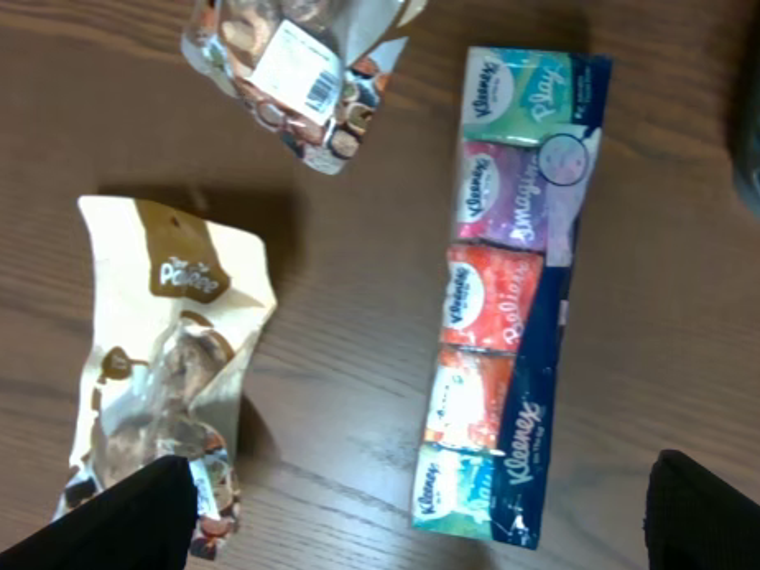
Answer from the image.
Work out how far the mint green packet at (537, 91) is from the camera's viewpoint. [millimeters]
Roughly 276 mm
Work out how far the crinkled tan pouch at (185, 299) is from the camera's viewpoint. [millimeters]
Roughly 339 mm
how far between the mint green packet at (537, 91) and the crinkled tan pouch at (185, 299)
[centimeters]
Roughly 24.1 cm
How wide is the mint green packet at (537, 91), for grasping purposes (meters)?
Roughly 0.050 m
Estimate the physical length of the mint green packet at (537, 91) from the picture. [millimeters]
Roughly 72 mm
